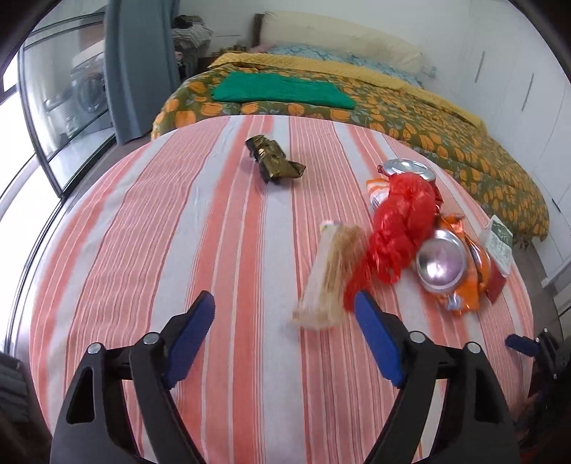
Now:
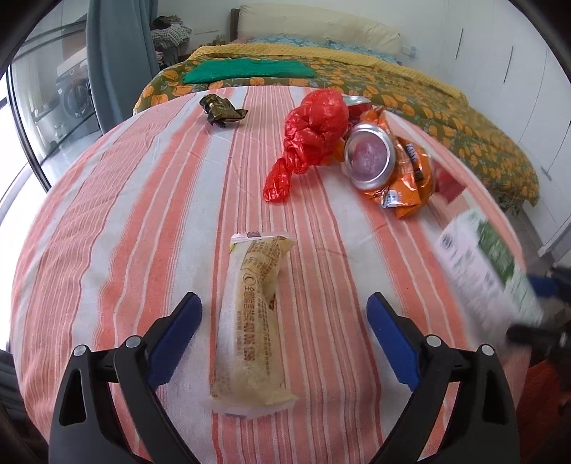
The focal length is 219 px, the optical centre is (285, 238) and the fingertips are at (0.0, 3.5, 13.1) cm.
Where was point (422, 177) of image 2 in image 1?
[481, 281]
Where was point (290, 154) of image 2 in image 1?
[382, 260]
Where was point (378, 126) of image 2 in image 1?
[455, 233]
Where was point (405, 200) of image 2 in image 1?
[466, 305]
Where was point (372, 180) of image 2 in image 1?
[443, 286]
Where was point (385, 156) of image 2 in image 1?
[459, 267]
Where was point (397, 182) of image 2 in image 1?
[462, 287]
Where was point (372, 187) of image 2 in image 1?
[441, 291]
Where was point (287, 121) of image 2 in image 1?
[383, 220]
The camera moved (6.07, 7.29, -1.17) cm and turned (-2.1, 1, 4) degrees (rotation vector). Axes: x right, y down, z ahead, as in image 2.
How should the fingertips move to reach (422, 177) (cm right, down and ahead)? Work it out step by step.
Match in image 1: (481, 281)
Lens distortion: too large to triangulate
Estimated depth ~ 14.9 cm
Right of the camera ~ 11.3 cm
Down from the camera ~ -5.0 cm
Offset = (right, down, depth) - fingertips = (11.3, -5.0, 14.9) - (0.0, 3.5, 13.1) = (11.3, -8.5, 1.8) cm
Between the fingers? no
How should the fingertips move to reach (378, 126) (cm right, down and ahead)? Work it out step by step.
Match in image 1: (455, 233)
Lens distortion: too large to triangulate
Estimated depth ~ 15.1 cm
Right of the camera ~ 7.7 cm
Down from the camera ~ -9.3 cm
Offset = (right, down, depth) - fingertips = (7.7, -9.3, 15.1) - (0.0, 3.5, 13.1) = (7.7, -12.8, 2.0) cm
Between the fingers? no
